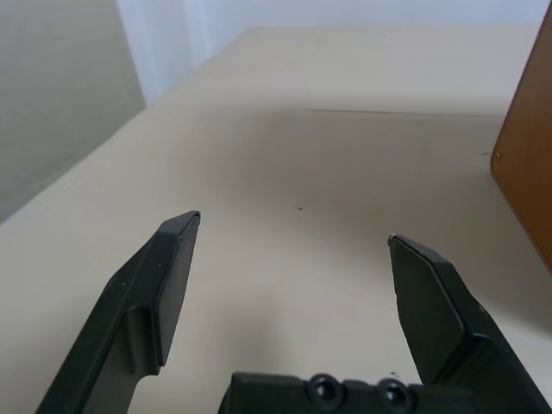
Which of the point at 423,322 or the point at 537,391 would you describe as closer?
the point at 537,391

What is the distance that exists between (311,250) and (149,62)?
0.71 metres

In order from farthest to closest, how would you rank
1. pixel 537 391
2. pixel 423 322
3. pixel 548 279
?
pixel 548 279 > pixel 423 322 > pixel 537 391

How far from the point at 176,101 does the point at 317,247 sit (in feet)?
0.94

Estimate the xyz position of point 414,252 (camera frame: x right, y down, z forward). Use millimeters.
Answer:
(38, 12, 92)

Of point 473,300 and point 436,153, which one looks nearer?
point 473,300

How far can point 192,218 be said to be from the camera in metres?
0.10

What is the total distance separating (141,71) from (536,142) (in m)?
0.76

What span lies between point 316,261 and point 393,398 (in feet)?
0.39

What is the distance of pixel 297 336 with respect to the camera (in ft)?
0.49

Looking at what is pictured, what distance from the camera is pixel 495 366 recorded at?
0.07m

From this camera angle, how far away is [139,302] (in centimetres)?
6.6

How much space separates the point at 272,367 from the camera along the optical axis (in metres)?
0.14

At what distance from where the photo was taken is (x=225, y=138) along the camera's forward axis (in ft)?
1.00

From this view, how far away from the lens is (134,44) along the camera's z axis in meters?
0.72

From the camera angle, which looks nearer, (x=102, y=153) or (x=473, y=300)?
(x=473, y=300)

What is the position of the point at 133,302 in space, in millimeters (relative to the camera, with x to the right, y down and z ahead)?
(-28, 18, 66)

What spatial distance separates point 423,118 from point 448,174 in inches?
3.34

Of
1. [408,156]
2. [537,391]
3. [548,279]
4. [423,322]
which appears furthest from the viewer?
[408,156]

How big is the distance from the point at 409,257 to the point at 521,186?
6.27 inches

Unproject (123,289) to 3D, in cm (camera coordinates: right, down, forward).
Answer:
(-3.1, 1.7, 6.9)

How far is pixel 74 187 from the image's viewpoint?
0.26 metres

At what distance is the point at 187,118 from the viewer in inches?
13.73
